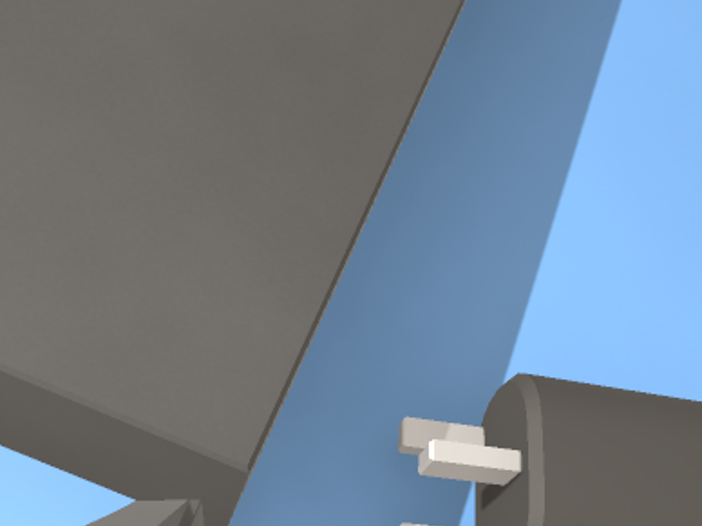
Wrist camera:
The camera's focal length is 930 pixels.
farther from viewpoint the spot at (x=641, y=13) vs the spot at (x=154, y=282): The spot at (x=641, y=13)
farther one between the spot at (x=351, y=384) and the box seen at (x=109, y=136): The spot at (x=351, y=384)
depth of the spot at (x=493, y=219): 23 cm
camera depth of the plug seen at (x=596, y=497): 16 cm
